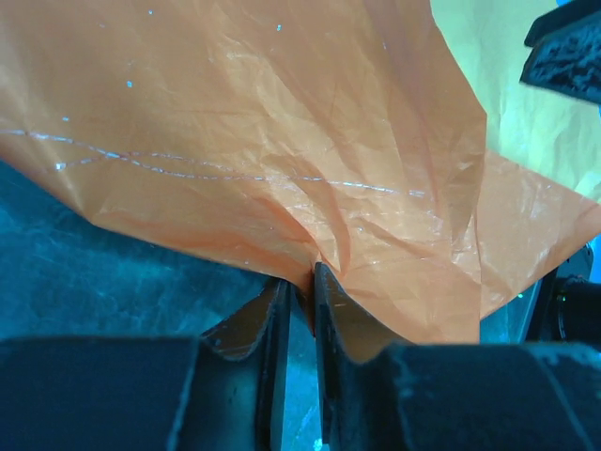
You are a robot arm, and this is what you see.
distance camera to pixel (301, 353): 0.191 m
pixel (435, 117) depth beyond pixel (222, 413): 0.201 m
distant one of pixel (556, 283), pixel (161, 269): pixel (556, 283)
